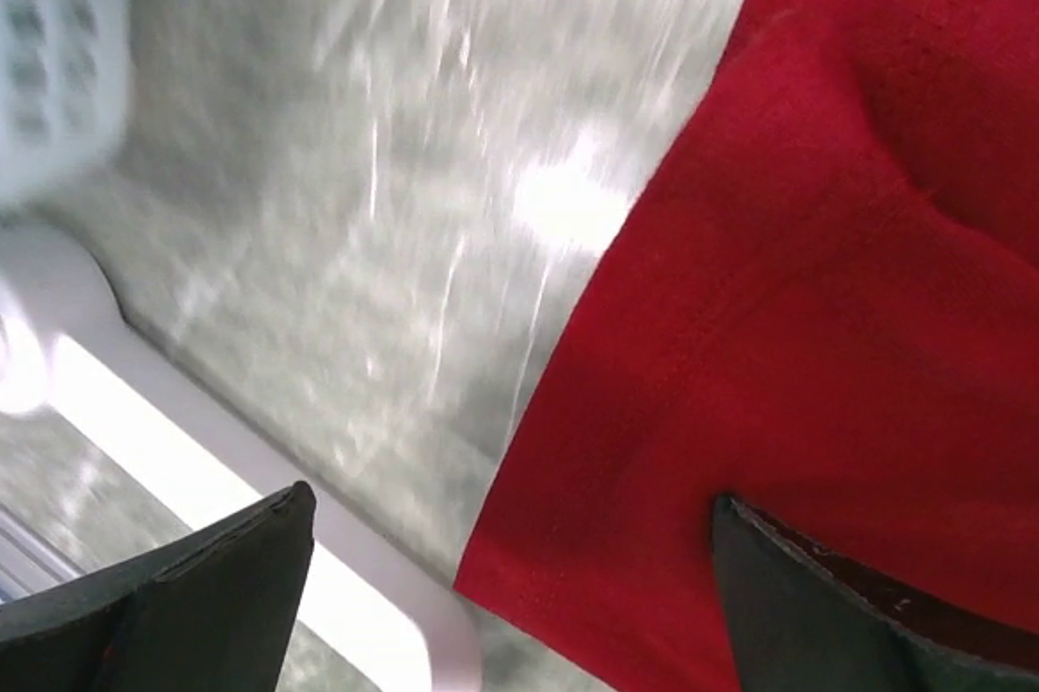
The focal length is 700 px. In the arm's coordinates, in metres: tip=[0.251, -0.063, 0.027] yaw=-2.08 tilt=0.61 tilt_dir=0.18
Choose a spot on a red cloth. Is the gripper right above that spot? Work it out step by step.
Red cloth: pixel (839, 323)
Going straight down, the gripper lands at: (545, 472)
Offset right in the picture ≈ 0.058 m
Offset up in the picture ≈ 0.044 m
Picture right, in the arm's axes = (cos(yaw), sin(yaw)) = (cos(-2.08), sin(-2.08)) = (-0.487, -0.873)
Picture up, in the arm's axes = (-sin(yaw), cos(yaw)) = (0.873, -0.487)
Move = offset right × picture right + offset up × picture up = 0.058 × (-0.487, -0.873) + 0.044 × (0.873, -0.487) = (0.010, -0.072) m
Goal = tip + move = (0.251, -0.063) + (0.010, -0.072) = (0.261, -0.135) m
Length of the move = √(0.010² + (-0.072)²) = 0.073 m
Lined up (within 0.02 m)? 0.073 ≥ 0.02, so no
